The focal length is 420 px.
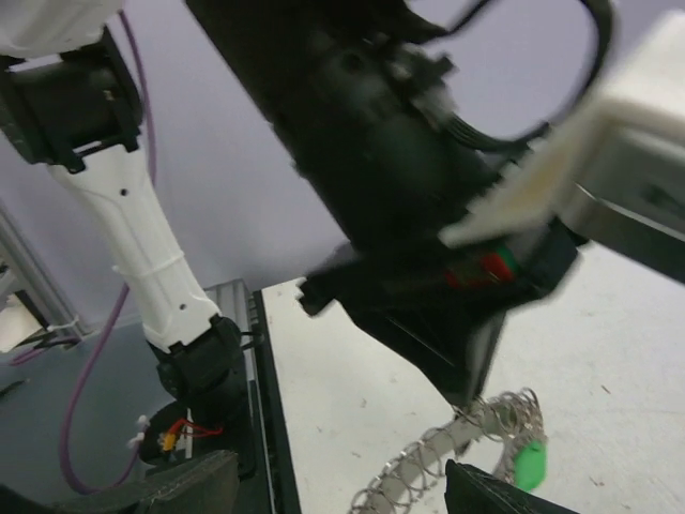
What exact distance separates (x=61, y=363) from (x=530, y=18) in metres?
0.913

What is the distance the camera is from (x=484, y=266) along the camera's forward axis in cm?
11.8

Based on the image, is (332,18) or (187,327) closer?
(332,18)

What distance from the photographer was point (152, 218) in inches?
14.57

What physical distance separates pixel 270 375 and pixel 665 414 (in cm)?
41.5

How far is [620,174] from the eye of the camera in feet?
0.267

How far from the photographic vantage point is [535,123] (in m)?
0.782

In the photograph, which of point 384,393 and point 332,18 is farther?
point 384,393

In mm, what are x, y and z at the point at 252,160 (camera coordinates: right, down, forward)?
(-140, -152, 670)

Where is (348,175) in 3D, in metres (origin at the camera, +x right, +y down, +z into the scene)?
(0.002, -0.025, 0.130)

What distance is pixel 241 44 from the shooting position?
12.5cm

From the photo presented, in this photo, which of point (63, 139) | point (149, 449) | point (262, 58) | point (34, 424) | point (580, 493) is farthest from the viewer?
point (34, 424)

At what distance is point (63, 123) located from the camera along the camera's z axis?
30.4 centimetres

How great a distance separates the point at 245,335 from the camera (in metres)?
0.599

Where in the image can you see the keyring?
[444,453]

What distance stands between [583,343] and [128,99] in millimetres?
515

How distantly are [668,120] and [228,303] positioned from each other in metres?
0.651

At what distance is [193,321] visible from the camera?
41.8 cm
